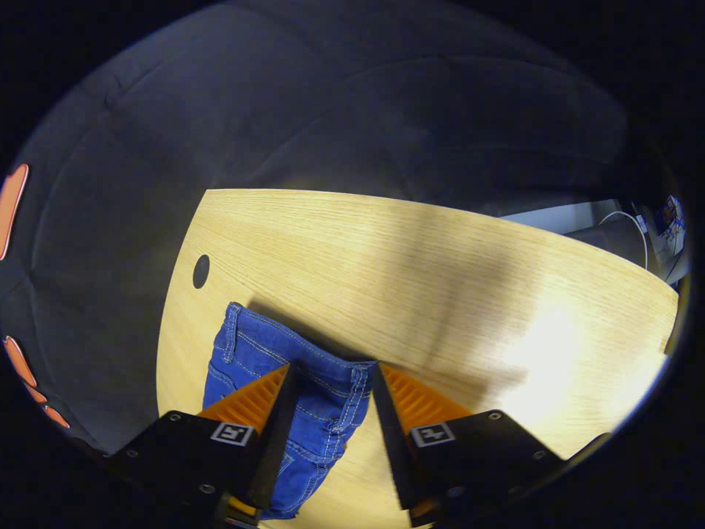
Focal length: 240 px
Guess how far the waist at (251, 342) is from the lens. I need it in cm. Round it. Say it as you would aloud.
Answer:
seventeen centimetres
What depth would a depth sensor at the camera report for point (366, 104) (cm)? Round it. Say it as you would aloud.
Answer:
twenty-eight centimetres
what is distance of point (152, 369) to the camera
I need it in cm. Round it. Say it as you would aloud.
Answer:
thirty-eight centimetres
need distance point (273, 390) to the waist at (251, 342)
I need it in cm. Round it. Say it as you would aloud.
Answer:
eight centimetres
